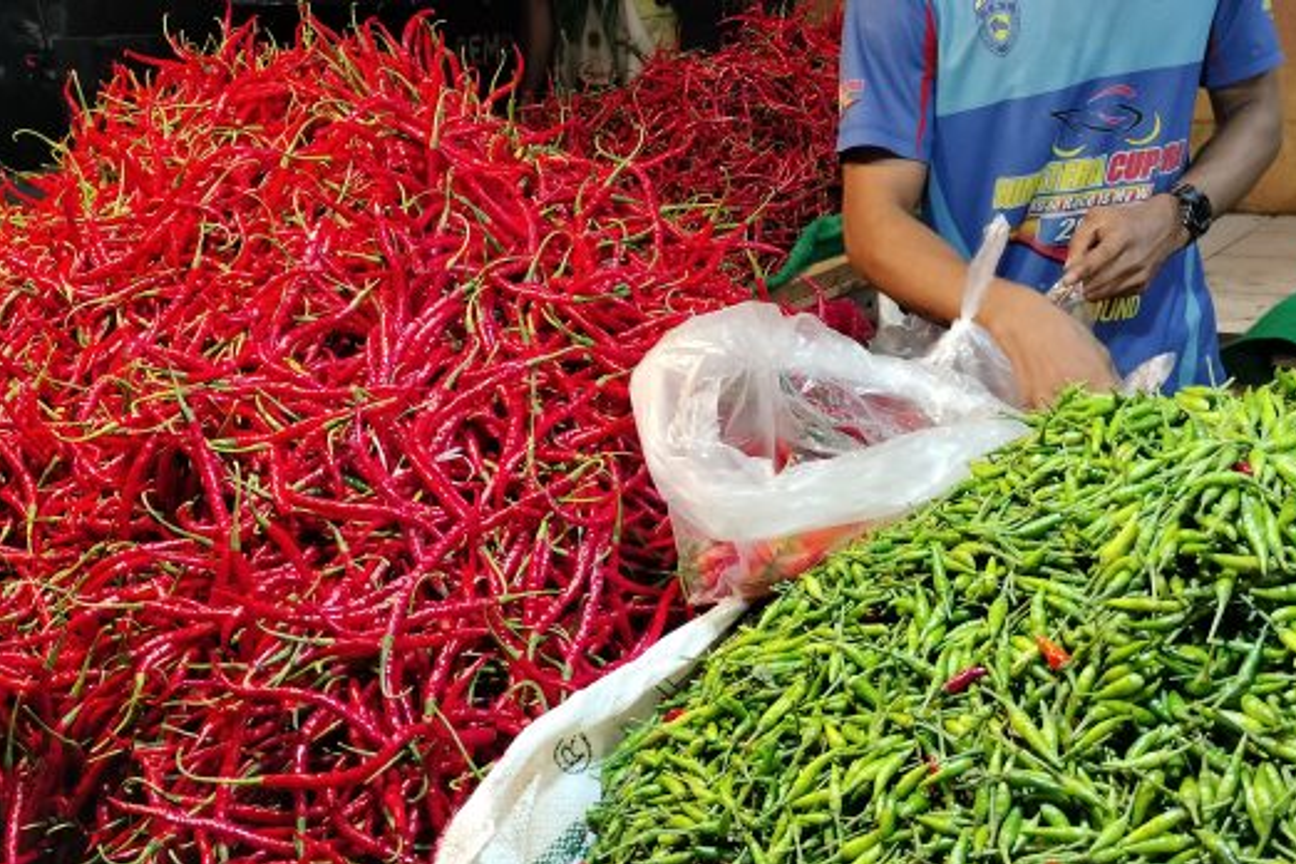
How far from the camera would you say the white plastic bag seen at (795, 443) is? Around 143.8 cm.
